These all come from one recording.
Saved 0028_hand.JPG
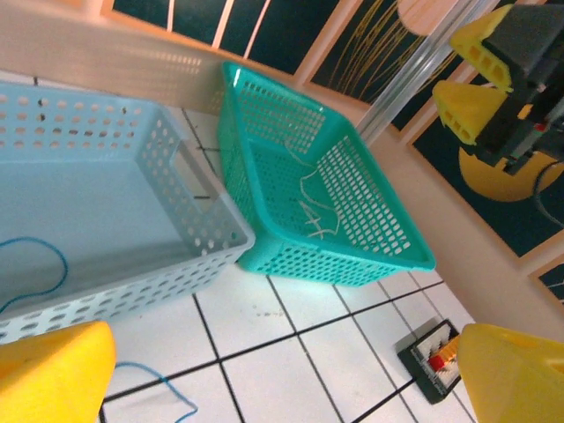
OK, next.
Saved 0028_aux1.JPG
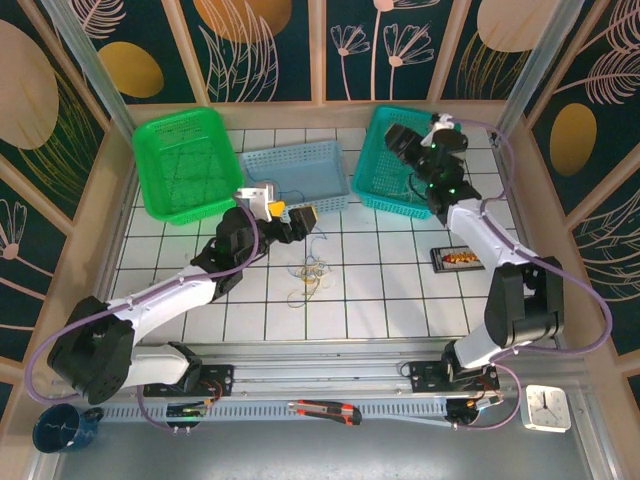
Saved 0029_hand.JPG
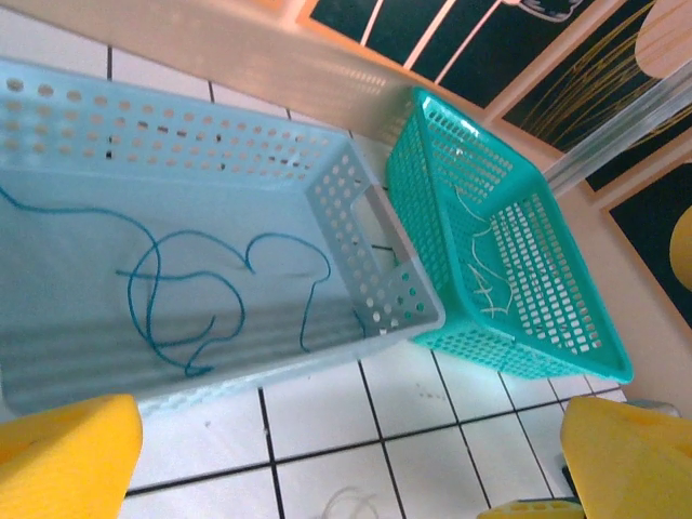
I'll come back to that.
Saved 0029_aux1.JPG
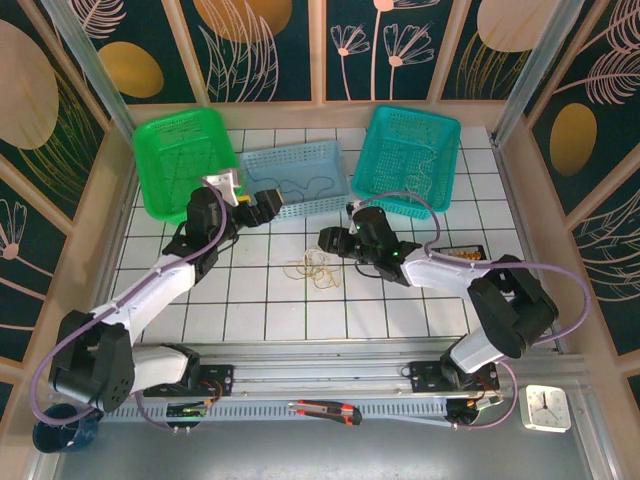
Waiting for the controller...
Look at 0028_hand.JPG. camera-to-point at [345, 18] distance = 0.577 m
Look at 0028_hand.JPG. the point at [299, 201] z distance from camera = 0.555 m
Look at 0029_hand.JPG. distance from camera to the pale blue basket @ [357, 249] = 0.406 m
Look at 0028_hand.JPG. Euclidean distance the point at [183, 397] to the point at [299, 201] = 0.342 m
